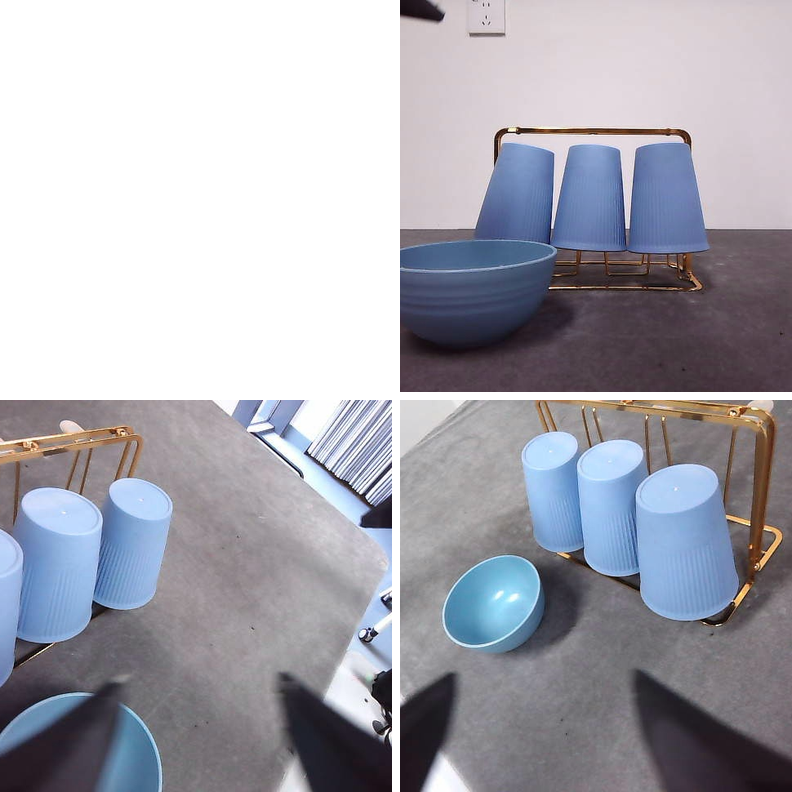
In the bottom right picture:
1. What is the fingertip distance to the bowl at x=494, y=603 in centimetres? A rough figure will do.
34 cm
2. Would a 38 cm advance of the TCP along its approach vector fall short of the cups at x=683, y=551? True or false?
false
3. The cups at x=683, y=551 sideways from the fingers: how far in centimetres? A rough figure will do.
right: 10 cm
